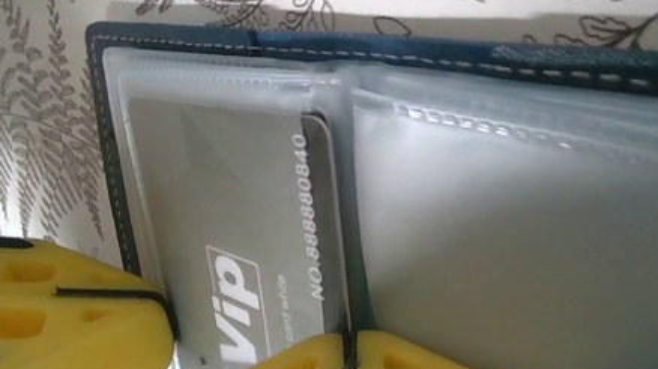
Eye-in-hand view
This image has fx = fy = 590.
1. Does the distance between the black card seen at (250, 230) and the gripper's forward line stay within 10 mm?
no
2. Which way along the left-right axis of the frame is the holder seen at (577, 260) from the hand?
right
3. With this view, which vertical direction should the gripper go to line up with the holder seen at (577, 260)?
up
4. What depth direction, closer to the camera or farther from it, takes the black card seen at (250, 230) to the holder seen at (577, 260)?
closer
